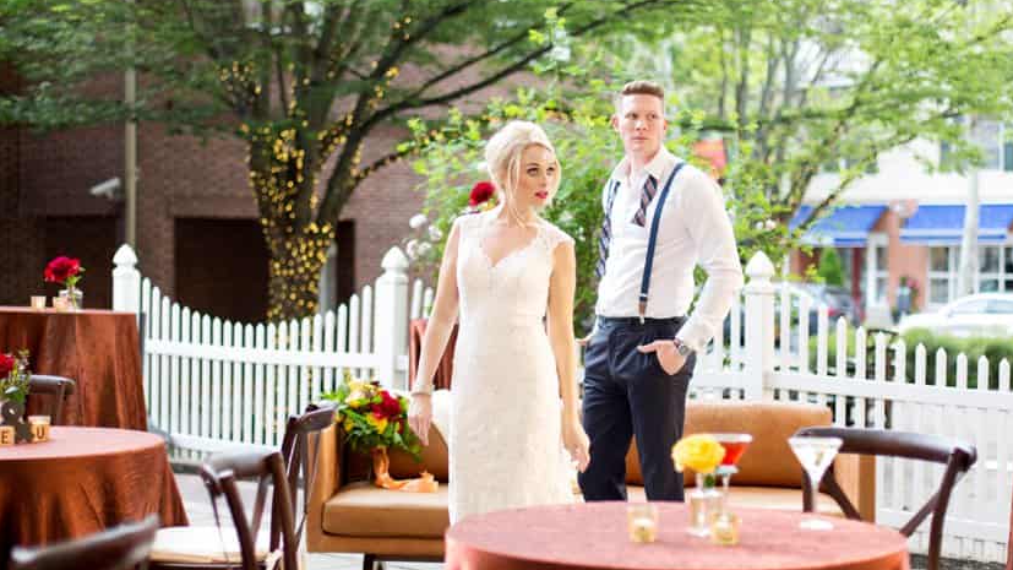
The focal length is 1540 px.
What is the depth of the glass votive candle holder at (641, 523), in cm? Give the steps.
Edges: (643, 503), (643, 543)
True size ~ 10.2 cm
Size in the image = 543 - 503 = 40 px
Depth = focal length * true size / size in the image = 1540 * 10.2 / 40 = 392.7 cm
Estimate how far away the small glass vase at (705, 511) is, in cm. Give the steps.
Edges: (705, 487), (705, 536)
True size ~ 12.7 cm
Size in the image = 536 - 487 = 49 px
Depth = focal length * true size / size in the image = 1540 * 12.7 / 49 = 399.1 cm
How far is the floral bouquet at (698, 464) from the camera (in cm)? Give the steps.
Edges: (713, 436), (683, 474)
True size ~ 12.3 cm
Size in the image = sqrt((713 - 683)**2 + (474 - 436)**2) = 48 px
Depth = focal length * true size / size in the image = 1540 * 12.3 / 48 = 394.6 cm
